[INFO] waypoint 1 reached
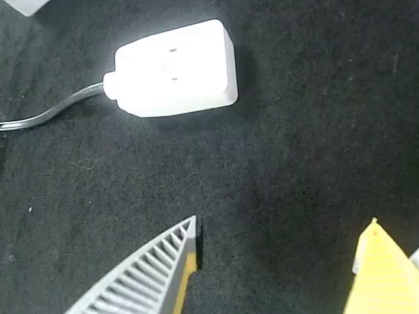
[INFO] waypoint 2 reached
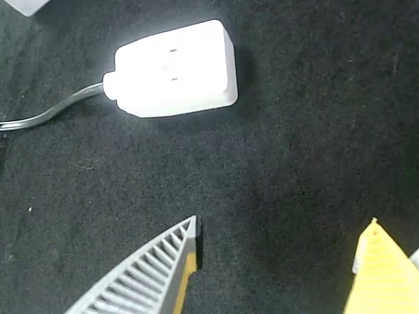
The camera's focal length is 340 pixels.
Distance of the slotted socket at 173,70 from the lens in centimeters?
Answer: 11.6 cm
